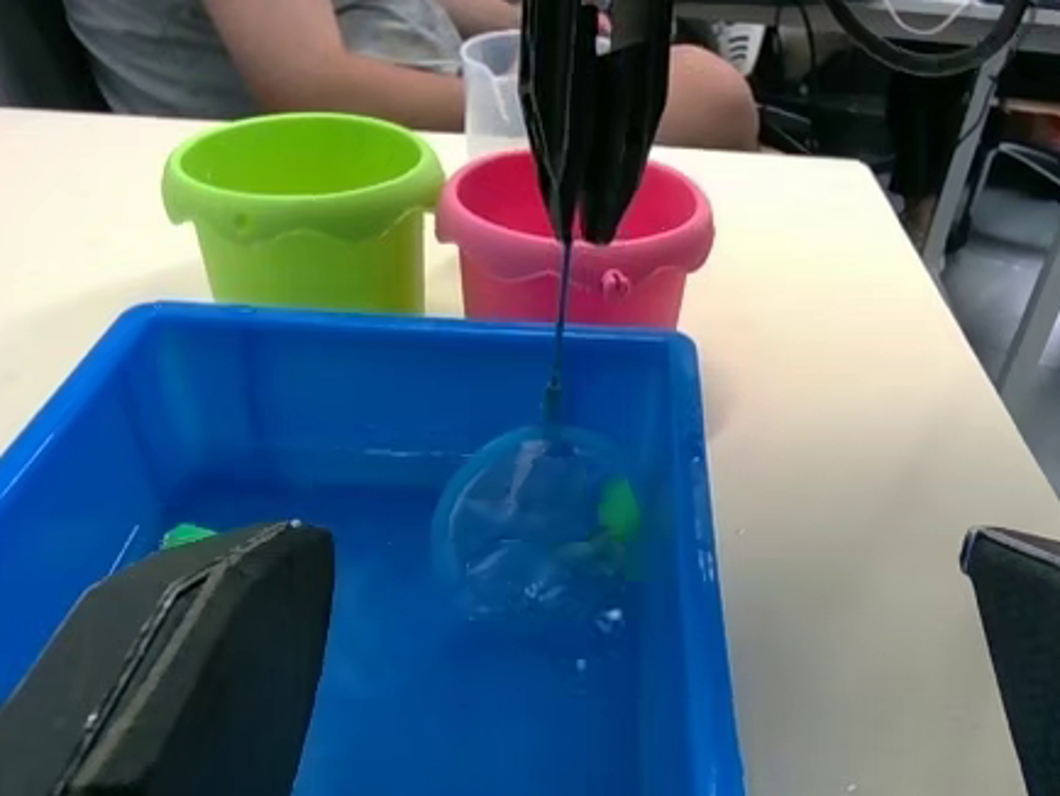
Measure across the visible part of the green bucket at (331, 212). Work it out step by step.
Physical size ≈ 10.7 cm
Opposite edges: (165, 198), (423, 221)
Apparent size = √((423 - 165)² + (221 - 198)²) = 259 px
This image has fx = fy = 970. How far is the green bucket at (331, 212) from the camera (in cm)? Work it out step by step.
Depth = focal length × physical size / apparent size = 970 × 10.7 / 259 = 40.1 cm
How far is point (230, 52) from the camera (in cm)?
88.6
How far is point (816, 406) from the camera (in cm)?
46.1
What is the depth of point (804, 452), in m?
0.425
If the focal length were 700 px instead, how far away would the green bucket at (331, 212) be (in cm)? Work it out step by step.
Depth = focal length × physical size / apparent size = 700 × 10.7 / 259 = 28.9 cm
